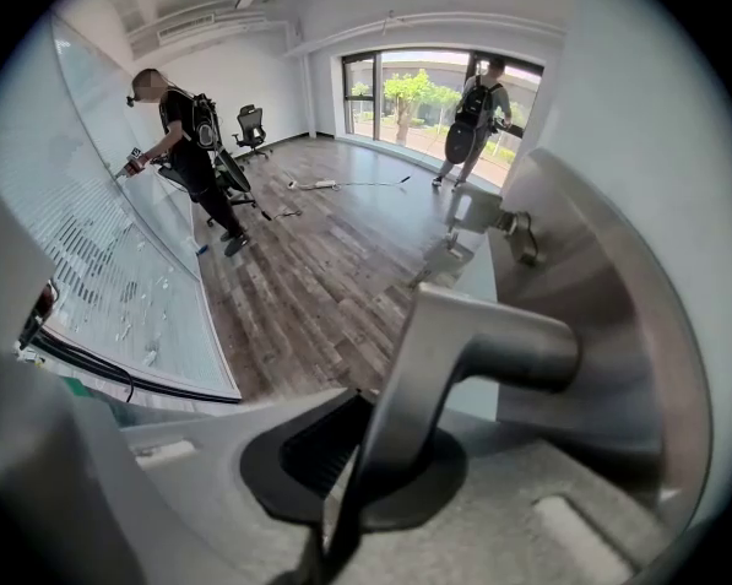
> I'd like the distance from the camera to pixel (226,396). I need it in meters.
0.72 meters
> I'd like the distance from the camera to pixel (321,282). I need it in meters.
1.29 meters
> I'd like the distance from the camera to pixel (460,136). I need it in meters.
1.49 meters
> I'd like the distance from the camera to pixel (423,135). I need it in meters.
2.40 meters
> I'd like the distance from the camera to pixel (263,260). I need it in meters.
1.40 meters
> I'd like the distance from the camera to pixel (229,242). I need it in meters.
1.53 meters
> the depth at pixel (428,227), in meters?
1.64 meters
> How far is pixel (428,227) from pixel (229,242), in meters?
1.91 meters
